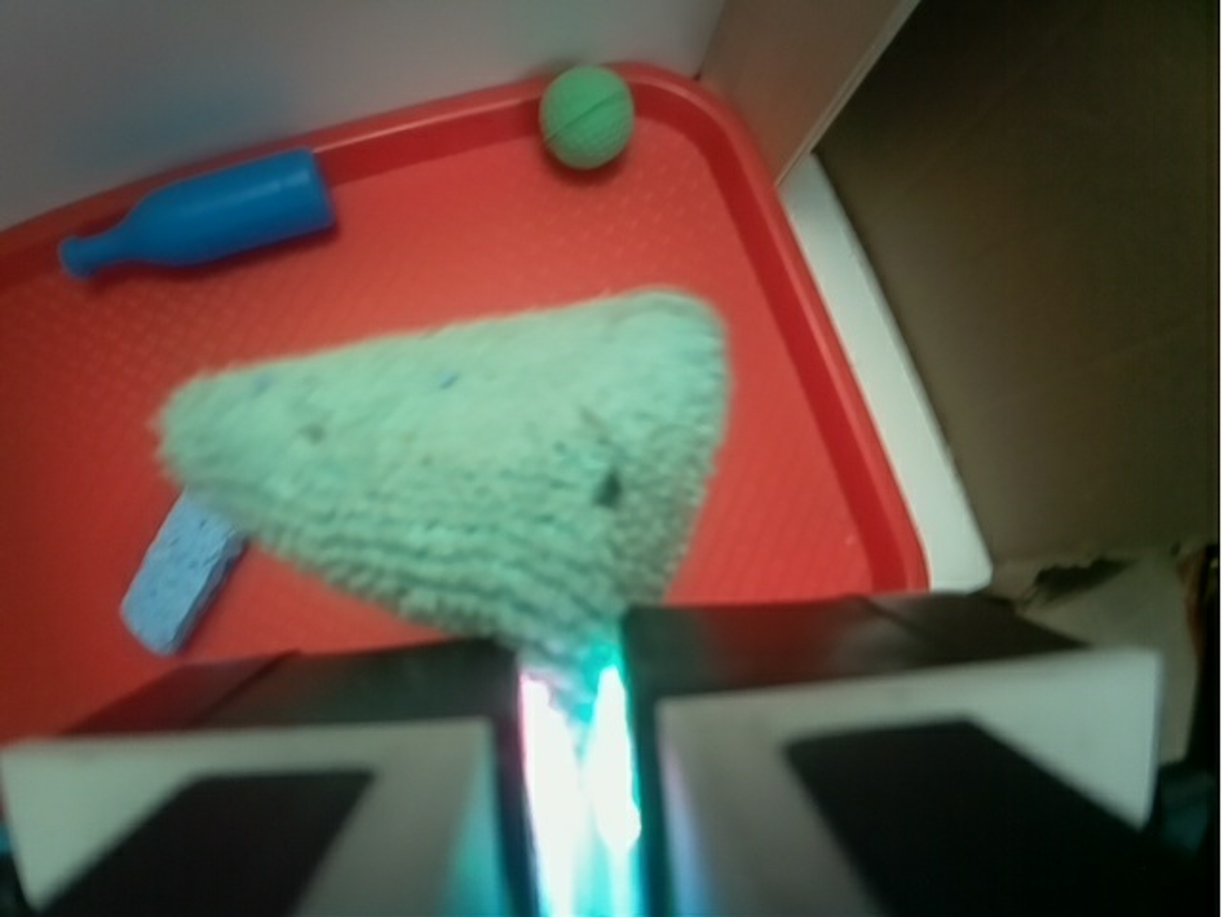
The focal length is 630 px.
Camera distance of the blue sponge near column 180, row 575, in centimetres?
Roughly 23.7cm.

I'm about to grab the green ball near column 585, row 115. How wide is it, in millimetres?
Something like 43mm.

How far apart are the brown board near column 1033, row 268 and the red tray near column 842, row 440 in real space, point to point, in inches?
roughly 4.1in

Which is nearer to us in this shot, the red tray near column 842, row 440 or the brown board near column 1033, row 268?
The nearer one is the brown board.

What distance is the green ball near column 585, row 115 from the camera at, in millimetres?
Approximately 279mm.

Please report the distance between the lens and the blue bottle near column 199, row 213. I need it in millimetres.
Somewhere near 253mm.

